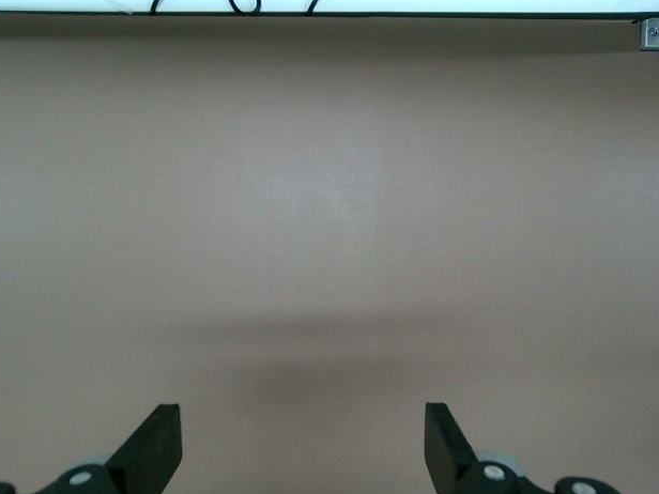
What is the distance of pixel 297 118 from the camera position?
1.943 feet

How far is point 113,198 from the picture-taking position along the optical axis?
1.917ft

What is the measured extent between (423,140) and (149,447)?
0.55 m

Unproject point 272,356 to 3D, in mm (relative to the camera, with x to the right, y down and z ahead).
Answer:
(-82, 157, 591)

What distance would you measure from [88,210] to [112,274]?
97 mm

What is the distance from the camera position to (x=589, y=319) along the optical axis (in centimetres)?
60.6

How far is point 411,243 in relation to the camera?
0.60 meters

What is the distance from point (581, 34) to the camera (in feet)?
1.99

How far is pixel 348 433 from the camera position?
59.4 cm

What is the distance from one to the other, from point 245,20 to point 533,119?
0.44 meters

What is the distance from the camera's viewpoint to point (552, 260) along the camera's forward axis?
604 mm

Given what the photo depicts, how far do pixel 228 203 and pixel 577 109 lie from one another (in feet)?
1.72

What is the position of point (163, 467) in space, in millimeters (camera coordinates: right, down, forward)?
(-54, 72, 133)

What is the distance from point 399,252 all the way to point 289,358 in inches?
8.63

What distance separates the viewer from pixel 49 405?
1.909ft

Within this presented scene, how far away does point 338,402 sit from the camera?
0.59 m

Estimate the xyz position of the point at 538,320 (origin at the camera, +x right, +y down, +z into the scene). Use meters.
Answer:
(0.307, 0.108, 0.604)

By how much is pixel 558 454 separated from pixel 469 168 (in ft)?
1.46
